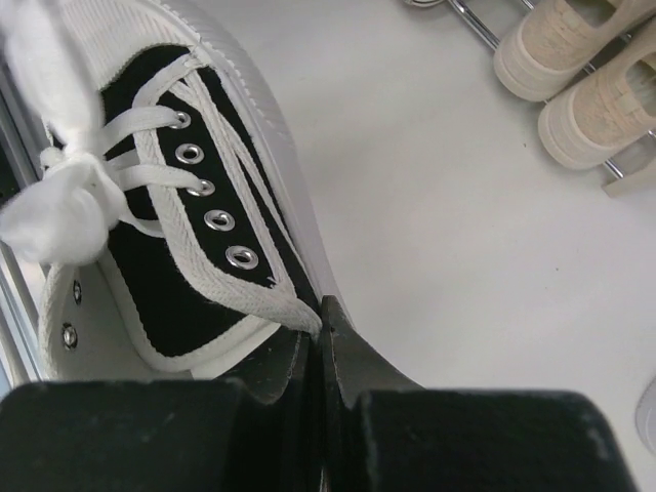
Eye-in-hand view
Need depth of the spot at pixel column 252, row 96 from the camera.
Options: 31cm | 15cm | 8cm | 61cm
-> 15cm
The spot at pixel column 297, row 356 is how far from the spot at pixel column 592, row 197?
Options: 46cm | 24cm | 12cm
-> 46cm
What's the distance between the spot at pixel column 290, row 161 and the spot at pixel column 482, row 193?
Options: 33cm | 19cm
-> 33cm
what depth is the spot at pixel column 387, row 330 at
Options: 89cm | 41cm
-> 41cm
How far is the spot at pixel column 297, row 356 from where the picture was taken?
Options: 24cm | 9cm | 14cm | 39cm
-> 9cm
